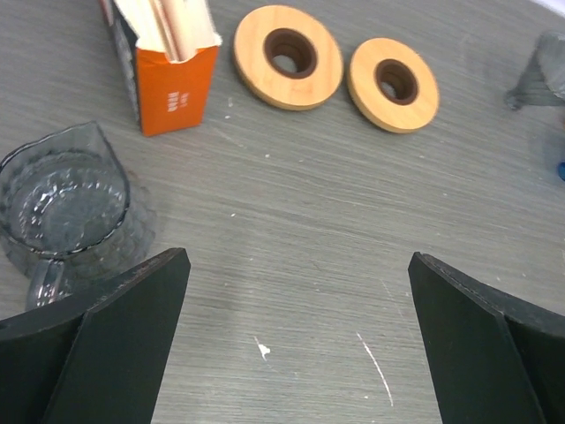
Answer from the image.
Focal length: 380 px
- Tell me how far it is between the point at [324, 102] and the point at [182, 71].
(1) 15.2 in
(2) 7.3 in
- (2) 7.3 in
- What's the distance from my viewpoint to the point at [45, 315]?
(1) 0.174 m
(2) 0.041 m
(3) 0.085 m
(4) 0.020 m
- (3) 0.085 m
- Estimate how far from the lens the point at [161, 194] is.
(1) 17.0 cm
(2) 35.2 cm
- (2) 35.2 cm
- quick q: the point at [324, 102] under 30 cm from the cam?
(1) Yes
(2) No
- (2) No
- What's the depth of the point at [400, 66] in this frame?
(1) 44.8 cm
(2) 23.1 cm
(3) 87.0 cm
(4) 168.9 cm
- (1) 44.8 cm
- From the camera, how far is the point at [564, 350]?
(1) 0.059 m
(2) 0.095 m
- (1) 0.059 m
